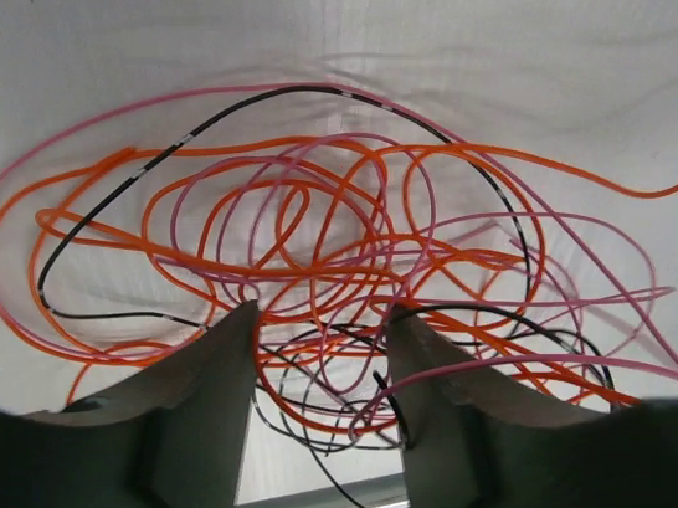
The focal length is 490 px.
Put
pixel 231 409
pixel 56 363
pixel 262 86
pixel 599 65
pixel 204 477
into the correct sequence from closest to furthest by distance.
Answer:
pixel 204 477 → pixel 231 409 → pixel 262 86 → pixel 599 65 → pixel 56 363

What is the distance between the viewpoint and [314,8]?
12.1 centimetres

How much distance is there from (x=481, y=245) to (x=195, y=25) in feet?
0.413

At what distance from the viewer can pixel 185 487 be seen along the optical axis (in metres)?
0.075

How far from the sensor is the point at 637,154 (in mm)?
179

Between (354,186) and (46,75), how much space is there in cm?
9.0

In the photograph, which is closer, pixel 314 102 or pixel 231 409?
pixel 231 409

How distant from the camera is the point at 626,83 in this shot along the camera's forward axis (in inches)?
6.23

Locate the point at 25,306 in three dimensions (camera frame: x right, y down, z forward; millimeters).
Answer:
(-103, 17, 156)

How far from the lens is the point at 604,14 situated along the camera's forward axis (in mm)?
141

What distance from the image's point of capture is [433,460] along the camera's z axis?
3.38 inches

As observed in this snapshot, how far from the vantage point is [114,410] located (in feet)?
0.220

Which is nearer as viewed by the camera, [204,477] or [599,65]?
[204,477]

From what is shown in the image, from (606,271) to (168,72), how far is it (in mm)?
195

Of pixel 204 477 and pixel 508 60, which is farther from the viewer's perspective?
pixel 508 60

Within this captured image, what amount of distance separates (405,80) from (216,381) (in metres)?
0.097

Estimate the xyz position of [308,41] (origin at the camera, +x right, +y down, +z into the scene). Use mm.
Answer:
(-8, -55, 126)

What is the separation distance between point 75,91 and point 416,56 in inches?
3.56

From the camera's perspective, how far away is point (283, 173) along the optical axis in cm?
14.8

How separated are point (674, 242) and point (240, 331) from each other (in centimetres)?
20.0

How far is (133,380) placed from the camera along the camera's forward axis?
0.086 meters

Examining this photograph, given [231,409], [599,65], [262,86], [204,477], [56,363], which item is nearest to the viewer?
[204,477]

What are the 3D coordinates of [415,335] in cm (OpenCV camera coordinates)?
(1.7, 1.9, 11.1)
